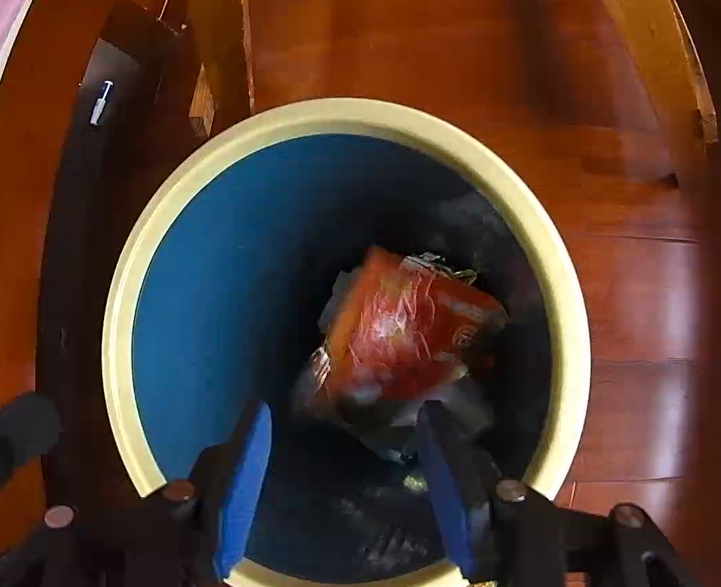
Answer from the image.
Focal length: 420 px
Where along the depth axis is pixel (x=445, y=585), counting from the camera? 13.8 cm
Straight-line distance, pixel (x=179, y=543) to pixel (x=546, y=199)? 41.5 cm
Looking at this photo, what's the depth of pixel (x=264, y=38)? 50.4 cm
Let me check the distance from pixel (x=286, y=73) to pixel (x=398, y=45). 15.1 cm
Depth to pixel (x=286, y=73), please. 48.5 cm
Quick one: depth of pixel (x=179, y=543)? 5.9 cm
For pixel (x=322, y=17) and pixel (x=546, y=199), how much farther from the camera is the first? 9.7 cm
